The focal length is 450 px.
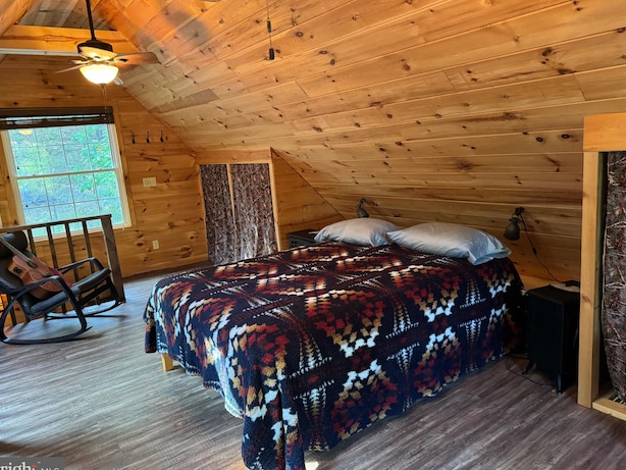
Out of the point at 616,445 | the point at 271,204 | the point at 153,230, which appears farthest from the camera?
the point at 153,230

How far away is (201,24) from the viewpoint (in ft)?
9.90

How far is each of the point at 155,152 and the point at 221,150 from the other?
0.90m

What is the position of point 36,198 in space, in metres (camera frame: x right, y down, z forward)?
(-3.01, -0.40, 4.93)

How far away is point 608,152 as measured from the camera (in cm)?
212

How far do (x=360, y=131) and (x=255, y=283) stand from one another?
1.33 m

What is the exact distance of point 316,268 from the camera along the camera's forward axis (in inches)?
116

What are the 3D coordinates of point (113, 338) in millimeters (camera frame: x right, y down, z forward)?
(-1621, 846, 3685)

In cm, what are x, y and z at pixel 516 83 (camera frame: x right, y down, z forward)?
(94, -70, 211)

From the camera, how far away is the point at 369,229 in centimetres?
352

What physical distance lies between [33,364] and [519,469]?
3234mm

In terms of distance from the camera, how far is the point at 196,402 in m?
2.68

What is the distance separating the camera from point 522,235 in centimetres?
328

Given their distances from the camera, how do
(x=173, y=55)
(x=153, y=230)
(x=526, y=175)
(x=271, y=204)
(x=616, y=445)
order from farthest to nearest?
(x=153, y=230) > (x=271, y=204) > (x=173, y=55) > (x=526, y=175) > (x=616, y=445)

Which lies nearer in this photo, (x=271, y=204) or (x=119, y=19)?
(x=119, y=19)

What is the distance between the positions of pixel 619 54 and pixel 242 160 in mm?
3764

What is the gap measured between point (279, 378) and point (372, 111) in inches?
70.1

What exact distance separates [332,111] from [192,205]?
3.26 metres

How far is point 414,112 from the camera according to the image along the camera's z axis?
8.86ft

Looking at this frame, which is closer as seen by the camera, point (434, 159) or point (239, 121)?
point (434, 159)

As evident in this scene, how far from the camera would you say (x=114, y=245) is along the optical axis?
14.9ft

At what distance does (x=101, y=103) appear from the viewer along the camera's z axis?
5114mm

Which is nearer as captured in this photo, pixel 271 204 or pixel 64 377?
pixel 64 377
